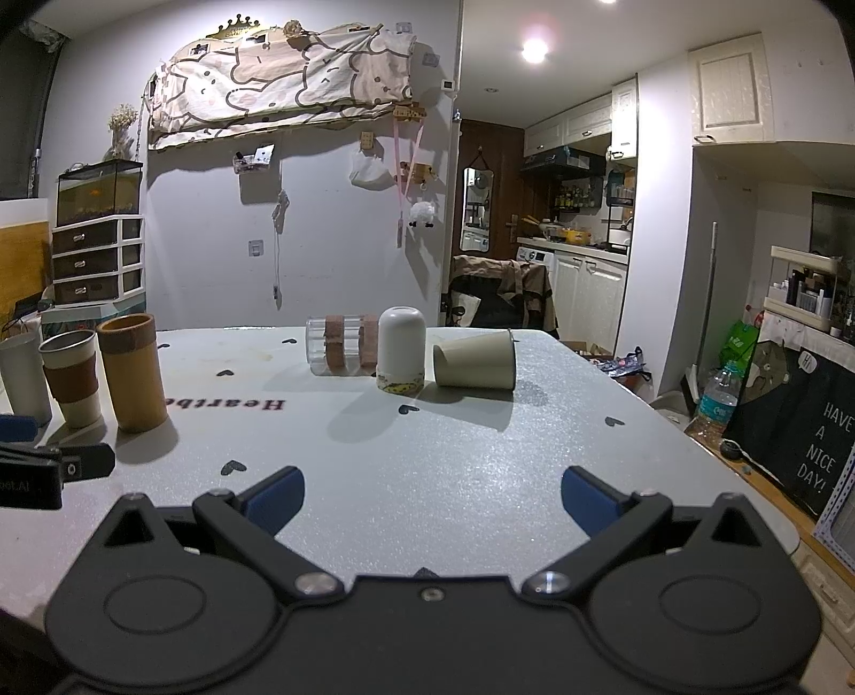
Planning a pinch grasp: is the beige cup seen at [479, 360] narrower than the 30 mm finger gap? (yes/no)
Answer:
no
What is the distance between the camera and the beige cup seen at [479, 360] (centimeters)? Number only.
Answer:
50.3
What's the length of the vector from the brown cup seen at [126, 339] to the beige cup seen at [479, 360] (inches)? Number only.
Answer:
16.5
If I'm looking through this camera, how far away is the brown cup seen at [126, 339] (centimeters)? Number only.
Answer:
31.7
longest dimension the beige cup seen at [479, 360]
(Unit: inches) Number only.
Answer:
4.1
